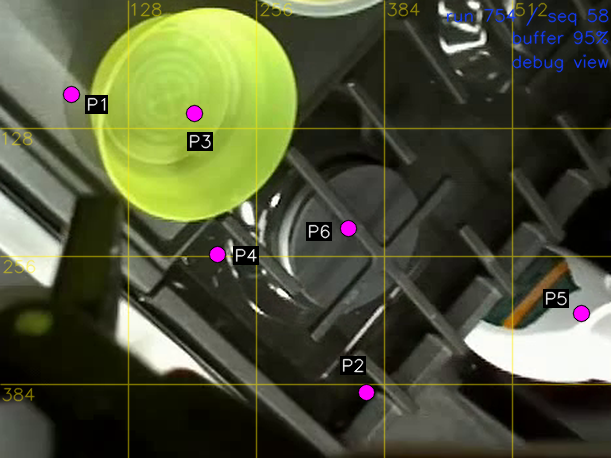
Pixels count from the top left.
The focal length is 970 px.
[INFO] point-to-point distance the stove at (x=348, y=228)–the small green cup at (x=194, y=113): 18 centimetres
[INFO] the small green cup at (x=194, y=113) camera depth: 56 centimetres
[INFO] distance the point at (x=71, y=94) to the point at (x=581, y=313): 44 centimetres
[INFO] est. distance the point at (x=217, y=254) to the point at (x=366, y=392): 20 centimetres
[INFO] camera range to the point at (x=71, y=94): 52 centimetres
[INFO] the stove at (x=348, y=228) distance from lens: 70 centimetres
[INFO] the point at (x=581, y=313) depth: 77 centimetres
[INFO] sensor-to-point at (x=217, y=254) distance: 65 centimetres
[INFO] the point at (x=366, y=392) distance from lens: 79 centimetres
